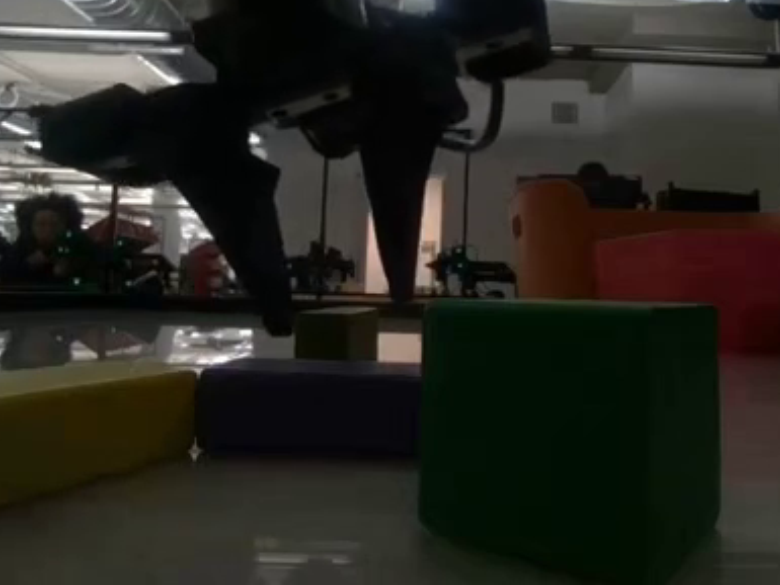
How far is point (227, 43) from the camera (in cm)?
22.4
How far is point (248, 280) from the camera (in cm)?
22.3
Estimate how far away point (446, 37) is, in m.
0.230
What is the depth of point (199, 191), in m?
0.221
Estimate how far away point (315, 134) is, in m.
0.308
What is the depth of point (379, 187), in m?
0.212
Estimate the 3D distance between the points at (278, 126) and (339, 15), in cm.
9.4
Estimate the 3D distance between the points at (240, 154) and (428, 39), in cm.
8.1
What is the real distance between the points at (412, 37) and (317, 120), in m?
0.085
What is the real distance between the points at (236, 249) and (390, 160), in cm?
6.2
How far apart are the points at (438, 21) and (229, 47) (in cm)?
7.6
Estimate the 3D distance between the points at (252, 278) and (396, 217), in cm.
5.5
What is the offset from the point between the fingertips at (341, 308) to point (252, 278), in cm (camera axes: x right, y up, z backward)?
-3.0, 1.1, 0.3
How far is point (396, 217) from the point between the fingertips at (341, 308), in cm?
3.9
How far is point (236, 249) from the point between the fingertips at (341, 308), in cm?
4.0
